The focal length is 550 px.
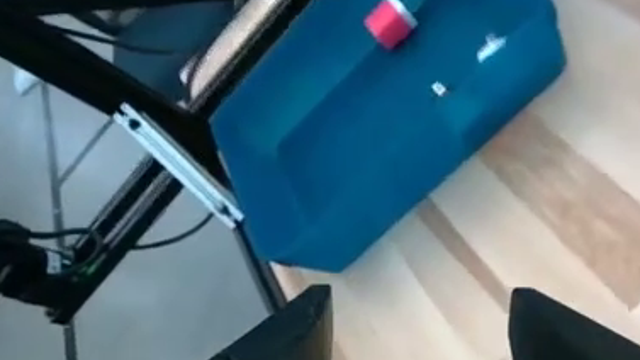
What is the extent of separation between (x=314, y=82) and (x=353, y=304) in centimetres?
21.0

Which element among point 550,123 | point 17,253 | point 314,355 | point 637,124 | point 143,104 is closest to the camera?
point 314,355

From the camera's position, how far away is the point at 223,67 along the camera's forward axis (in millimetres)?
633

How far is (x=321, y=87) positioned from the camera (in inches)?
20.12

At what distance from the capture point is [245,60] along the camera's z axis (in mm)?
615

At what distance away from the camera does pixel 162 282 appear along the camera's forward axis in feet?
7.038

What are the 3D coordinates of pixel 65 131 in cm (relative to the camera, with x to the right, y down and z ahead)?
(-149.4, -27.9, 341.7)

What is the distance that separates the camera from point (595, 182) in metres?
0.319

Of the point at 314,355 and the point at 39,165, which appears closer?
the point at 314,355

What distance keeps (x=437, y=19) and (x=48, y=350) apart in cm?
255.8

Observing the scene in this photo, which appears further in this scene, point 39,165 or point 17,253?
point 39,165

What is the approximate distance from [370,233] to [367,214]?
0.024 meters

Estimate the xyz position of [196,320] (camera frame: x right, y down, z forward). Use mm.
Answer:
(-423, 485, 1916)

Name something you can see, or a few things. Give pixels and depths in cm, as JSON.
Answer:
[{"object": "tray", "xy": [387, 95], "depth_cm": 46.7}]

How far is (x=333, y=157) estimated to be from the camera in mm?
478

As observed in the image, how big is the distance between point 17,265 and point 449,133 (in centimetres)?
49.6

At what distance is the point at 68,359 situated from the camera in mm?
2354

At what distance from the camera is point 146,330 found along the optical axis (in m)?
2.079
